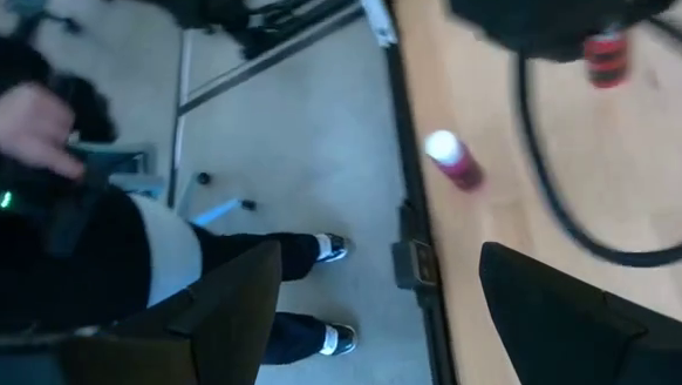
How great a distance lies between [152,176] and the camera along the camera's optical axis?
4.724 ft

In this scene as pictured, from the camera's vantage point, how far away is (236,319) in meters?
0.07

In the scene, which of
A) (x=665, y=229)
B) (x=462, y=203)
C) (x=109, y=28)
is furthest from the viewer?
(x=109, y=28)

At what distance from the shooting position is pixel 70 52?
3612mm

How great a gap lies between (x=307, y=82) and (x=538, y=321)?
1.86m

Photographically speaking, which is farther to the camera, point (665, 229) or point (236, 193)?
point (236, 193)

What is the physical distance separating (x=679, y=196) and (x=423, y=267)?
0.745 feet

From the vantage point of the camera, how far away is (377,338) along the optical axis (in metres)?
1.30

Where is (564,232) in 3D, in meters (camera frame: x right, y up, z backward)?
(0.213, -0.038, -0.356)

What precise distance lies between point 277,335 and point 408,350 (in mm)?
433

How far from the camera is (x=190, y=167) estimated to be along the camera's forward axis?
2143 millimetres

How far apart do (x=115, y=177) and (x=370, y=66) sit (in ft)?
3.59

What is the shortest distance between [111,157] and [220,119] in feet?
2.54

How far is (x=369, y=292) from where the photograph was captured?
136.0 cm

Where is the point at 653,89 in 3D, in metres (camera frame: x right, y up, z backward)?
(0.294, 0.096, -0.349)

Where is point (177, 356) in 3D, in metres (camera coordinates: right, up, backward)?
(-0.024, -0.024, -0.055)

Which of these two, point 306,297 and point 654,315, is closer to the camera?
point 654,315

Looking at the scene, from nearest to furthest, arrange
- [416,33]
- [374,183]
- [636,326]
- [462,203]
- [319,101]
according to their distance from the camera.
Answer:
[636,326] → [462,203] → [416,33] → [374,183] → [319,101]

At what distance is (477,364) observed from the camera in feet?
1.20

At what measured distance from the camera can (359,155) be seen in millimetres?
1556

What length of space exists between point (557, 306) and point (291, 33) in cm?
66.4

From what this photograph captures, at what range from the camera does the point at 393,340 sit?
126.7cm

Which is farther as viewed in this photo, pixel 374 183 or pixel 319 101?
pixel 319 101
